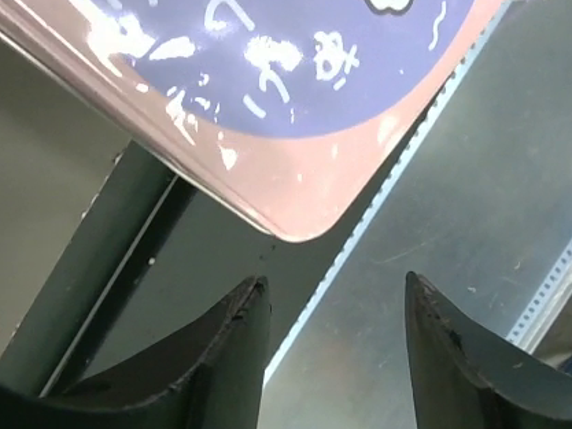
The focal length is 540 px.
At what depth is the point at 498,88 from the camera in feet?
1.200

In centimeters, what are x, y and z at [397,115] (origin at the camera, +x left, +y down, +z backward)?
(-4.3, -3.8, -20.2)

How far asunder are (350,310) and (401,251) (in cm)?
5.6

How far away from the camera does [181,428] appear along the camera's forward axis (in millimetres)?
71

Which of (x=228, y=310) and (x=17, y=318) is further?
(x=17, y=318)

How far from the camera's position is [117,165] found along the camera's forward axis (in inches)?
9.14

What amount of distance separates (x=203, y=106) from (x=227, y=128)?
0.40 inches

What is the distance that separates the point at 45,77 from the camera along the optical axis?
199 millimetres

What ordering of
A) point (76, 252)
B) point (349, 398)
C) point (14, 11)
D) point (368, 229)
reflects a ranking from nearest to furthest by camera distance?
point (14, 11)
point (76, 252)
point (368, 229)
point (349, 398)

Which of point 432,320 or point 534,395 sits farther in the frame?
point 432,320

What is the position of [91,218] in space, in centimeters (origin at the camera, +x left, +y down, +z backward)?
(8.3, 0.2, -23.7)

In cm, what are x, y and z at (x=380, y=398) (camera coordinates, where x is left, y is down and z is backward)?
(-8.3, 16.1, -46.1)

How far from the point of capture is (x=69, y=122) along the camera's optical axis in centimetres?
21.1

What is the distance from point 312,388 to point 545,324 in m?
0.417

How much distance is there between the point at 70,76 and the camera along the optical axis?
0.426 feet

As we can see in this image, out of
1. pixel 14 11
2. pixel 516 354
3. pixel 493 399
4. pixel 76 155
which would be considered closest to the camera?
pixel 493 399

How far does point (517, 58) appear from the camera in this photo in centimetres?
36.4

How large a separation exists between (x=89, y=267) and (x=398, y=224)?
0.664ft

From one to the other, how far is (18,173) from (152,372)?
15.2 cm

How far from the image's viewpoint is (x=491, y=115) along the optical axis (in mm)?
376

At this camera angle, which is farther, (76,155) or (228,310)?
(76,155)

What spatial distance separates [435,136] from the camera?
0.347m

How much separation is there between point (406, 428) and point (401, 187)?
0.296 metres
